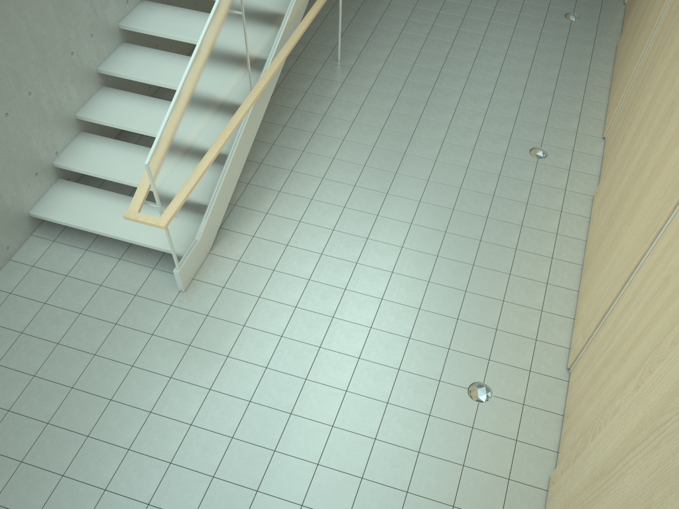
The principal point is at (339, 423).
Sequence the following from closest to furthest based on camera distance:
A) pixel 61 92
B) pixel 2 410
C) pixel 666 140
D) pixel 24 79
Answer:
pixel 666 140, pixel 2 410, pixel 24 79, pixel 61 92

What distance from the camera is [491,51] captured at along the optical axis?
21.9 ft

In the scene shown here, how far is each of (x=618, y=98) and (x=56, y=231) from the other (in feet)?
18.3

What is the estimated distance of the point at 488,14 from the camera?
7.11 m

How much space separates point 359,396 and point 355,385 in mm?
103

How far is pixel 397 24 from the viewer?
693 cm

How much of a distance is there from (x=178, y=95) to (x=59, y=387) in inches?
87.4

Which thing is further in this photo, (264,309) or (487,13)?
(487,13)

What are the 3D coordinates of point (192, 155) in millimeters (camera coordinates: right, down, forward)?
(-1101, -2008, 4224)

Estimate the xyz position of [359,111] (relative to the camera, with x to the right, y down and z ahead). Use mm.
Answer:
(209, -3322, 6007)

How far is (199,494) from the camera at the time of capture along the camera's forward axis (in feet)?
12.5

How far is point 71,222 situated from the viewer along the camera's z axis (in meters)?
4.82

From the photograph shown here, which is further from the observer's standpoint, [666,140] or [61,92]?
[61,92]

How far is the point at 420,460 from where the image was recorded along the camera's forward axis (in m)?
3.97

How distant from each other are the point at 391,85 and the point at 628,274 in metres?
4.15

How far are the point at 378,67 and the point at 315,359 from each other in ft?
13.7

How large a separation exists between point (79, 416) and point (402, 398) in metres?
2.36

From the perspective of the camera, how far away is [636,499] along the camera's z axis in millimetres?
2393

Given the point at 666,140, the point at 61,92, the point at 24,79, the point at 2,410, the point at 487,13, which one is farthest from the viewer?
the point at 487,13

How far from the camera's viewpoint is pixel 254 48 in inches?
184

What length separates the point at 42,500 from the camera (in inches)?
148

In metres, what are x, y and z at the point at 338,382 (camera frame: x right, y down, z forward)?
(-0.01, -0.31, 4.28)

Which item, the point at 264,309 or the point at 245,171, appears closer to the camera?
the point at 264,309
